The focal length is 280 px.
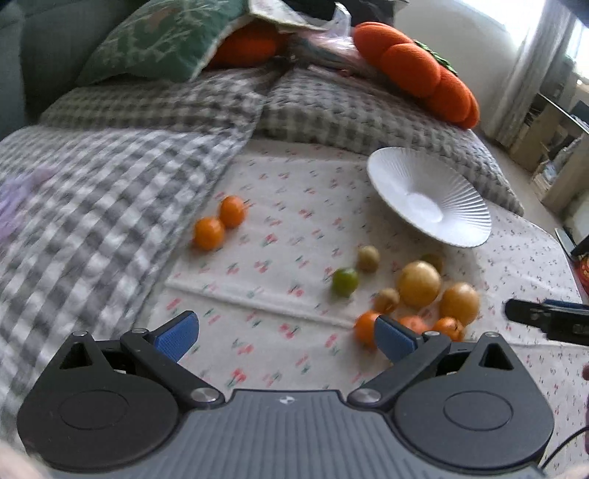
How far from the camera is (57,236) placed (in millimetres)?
191

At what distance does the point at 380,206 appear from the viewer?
37.3cm

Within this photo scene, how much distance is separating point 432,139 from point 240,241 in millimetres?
396

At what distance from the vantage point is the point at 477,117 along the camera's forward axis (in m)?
0.488

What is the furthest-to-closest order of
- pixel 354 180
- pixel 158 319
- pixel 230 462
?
pixel 354 180
pixel 158 319
pixel 230 462

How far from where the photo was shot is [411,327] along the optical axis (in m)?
0.234

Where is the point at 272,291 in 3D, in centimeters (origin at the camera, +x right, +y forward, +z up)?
(-1.3, 27.1, -3.9)

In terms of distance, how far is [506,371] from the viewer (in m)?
0.056

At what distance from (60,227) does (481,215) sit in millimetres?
539

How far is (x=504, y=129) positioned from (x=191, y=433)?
2679 millimetres

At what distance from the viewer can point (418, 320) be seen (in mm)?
238

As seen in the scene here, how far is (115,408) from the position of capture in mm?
48

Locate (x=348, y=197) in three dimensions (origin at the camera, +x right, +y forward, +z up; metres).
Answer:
(0.087, 0.374, 0.077)

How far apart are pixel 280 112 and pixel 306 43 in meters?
0.295

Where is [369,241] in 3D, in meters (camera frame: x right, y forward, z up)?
(0.103, 0.329, 0.013)

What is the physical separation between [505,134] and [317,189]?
241.7 cm

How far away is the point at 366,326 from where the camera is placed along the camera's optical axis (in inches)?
9.35

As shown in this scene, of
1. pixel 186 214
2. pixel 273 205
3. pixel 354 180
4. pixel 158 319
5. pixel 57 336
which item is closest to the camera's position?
pixel 57 336

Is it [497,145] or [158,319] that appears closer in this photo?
[158,319]

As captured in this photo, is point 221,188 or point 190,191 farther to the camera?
point 221,188

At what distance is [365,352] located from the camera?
0.243 m

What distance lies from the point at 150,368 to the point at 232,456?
4.2cm

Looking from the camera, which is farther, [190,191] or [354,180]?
[354,180]
